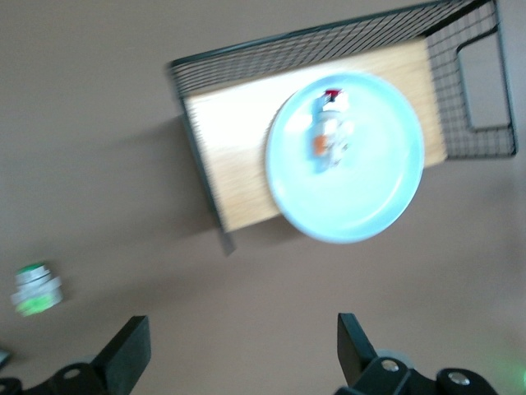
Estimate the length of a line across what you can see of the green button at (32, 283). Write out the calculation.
Real size ≈ 6.5 cm
Edge pixels: (25, 267), (44, 309)
Size in pixels = sqrt((44 - 25)^2 + (309 - 267)^2) = 46 px
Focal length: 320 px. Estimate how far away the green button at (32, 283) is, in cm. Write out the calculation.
Distance from the camera = focal length * real size / size in pixels = 320 * 6.5 / 46 = 45.2 cm
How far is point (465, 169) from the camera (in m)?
0.597
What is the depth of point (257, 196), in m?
0.357
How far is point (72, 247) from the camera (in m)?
0.467
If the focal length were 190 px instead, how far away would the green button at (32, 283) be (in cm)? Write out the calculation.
Distance from the camera = focal length * real size / size in pixels = 190 * 6.5 / 46 = 26.8 cm
